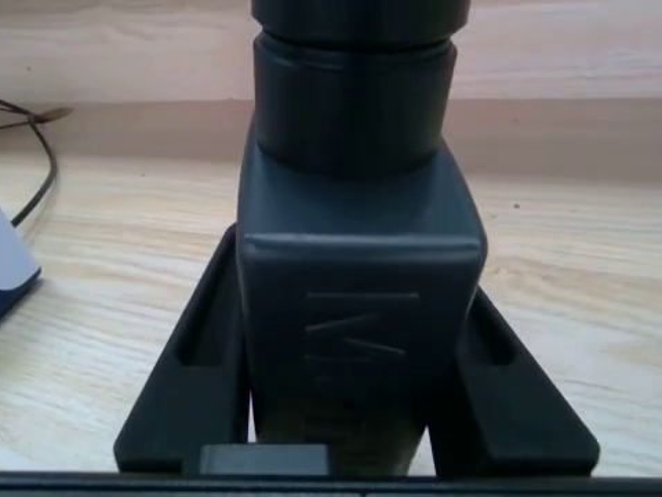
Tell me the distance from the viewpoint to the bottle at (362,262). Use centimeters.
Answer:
6.2 cm
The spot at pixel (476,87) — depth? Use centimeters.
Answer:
36.7 cm
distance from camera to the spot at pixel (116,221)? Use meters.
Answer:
0.293 m
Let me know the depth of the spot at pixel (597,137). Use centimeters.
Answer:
30.2 cm
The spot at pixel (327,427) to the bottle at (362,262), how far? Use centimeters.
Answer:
4.2 cm
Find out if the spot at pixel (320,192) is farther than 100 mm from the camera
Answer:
no
